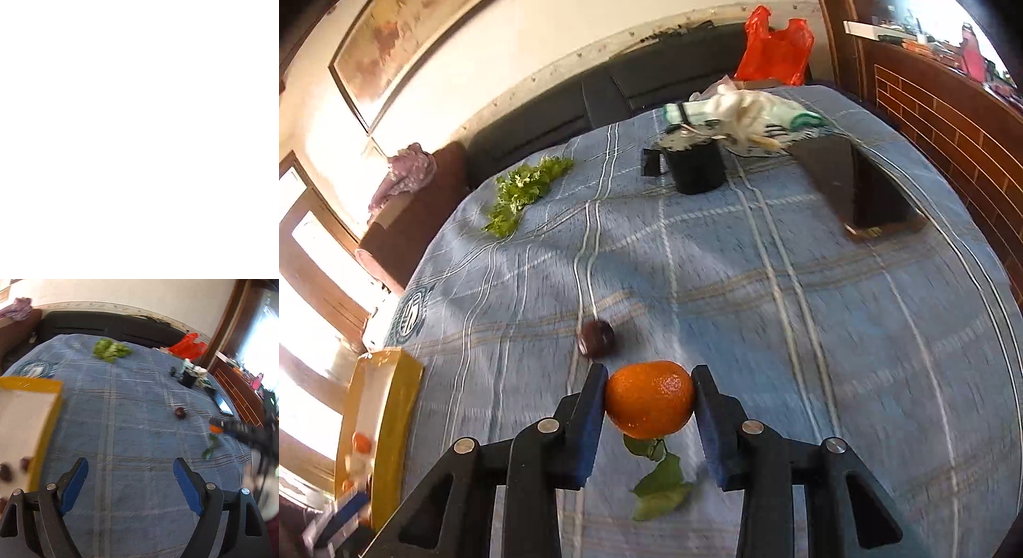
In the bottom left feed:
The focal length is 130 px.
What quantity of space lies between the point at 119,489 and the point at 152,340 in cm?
150.1

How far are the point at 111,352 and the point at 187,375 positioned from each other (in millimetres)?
278

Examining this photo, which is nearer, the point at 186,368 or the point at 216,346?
the point at 186,368

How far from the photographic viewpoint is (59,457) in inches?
6.52

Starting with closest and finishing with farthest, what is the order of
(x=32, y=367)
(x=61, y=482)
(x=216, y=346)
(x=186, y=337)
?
(x=61, y=482), (x=32, y=367), (x=186, y=337), (x=216, y=346)

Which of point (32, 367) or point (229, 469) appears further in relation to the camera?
point (32, 367)

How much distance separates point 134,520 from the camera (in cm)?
13.8

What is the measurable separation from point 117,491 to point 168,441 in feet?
0.454

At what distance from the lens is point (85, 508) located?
5.16 inches

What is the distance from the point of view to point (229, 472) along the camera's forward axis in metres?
0.235

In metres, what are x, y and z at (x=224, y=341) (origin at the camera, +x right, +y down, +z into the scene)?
(1.000, -0.896, 1.094)

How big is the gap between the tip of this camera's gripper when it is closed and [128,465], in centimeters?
7.5

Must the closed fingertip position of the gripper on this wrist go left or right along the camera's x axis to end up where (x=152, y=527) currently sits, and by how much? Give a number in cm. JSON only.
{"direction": "right", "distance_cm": 2.9}

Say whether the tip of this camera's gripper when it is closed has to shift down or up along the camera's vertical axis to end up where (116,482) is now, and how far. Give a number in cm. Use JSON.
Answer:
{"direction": "down", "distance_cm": 5.2}

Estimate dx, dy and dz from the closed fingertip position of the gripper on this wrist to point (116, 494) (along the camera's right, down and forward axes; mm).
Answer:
(-23, 65, 30)

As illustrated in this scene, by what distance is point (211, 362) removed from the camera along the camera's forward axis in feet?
4.537

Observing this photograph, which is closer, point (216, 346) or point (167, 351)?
point (167, 351)

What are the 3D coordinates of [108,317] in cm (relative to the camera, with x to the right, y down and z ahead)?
(-31.0, -109.1, 107.1)

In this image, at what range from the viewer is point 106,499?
0.149 m

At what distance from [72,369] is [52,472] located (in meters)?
0.274

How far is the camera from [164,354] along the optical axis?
1.961 ft

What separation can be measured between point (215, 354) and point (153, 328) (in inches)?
29.36

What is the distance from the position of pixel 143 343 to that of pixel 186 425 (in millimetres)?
1303

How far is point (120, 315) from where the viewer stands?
43.33 inches

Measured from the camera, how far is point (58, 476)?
0.146 m

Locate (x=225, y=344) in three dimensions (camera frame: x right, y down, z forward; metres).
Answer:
(0.967, -0.833, 1.069)

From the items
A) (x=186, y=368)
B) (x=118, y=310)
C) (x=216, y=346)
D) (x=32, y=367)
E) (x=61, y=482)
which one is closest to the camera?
(x=61, y=482)
